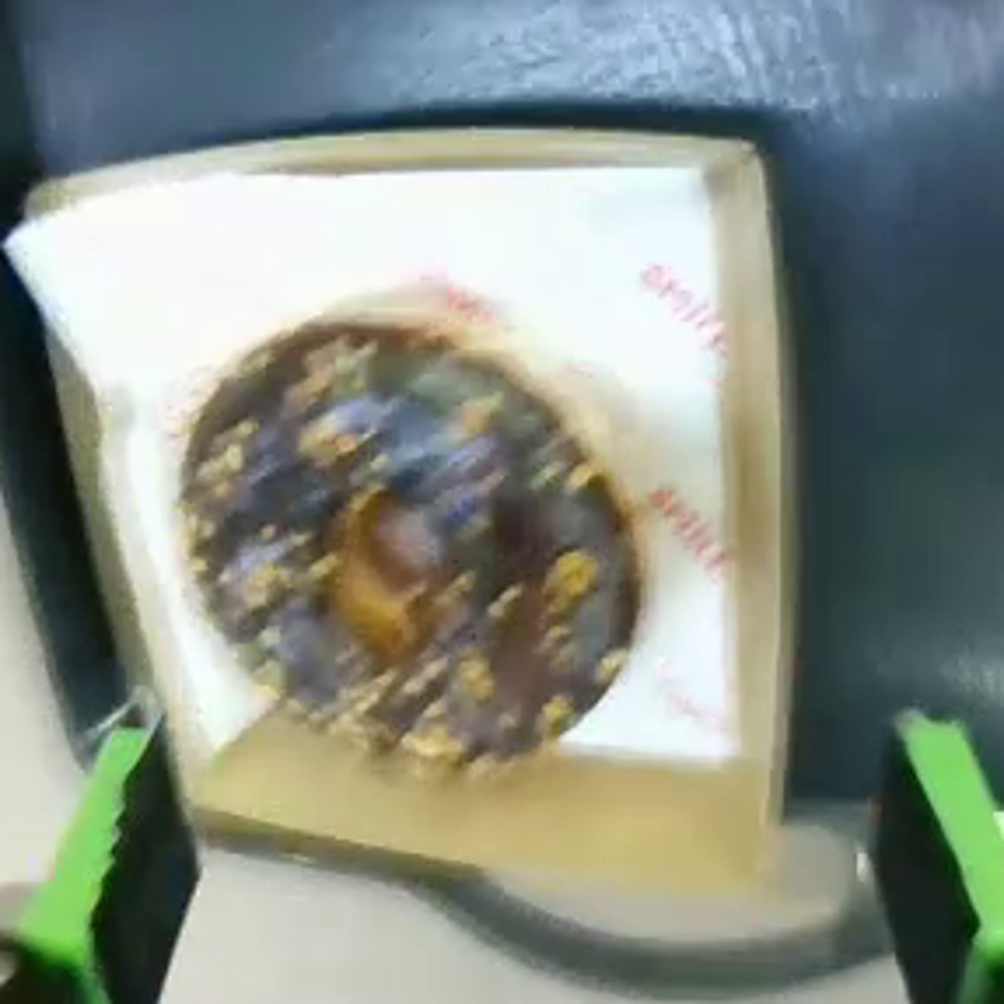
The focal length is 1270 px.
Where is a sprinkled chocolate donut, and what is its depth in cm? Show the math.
Pixel: (407, 536)
Edge pixels: (233, 371), (579, 717)
Size in pixels = sqrt((579 - 233)^2 + (717 - 371)^2) = 489 px
Physical size ≈ 9.1 cm
Distance = focal length * physical size / size in pixels = 1270 * 9.1 / 489 = 23.6 cm
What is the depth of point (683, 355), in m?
0.204
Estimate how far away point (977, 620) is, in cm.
23.5
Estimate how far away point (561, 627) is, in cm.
22.8
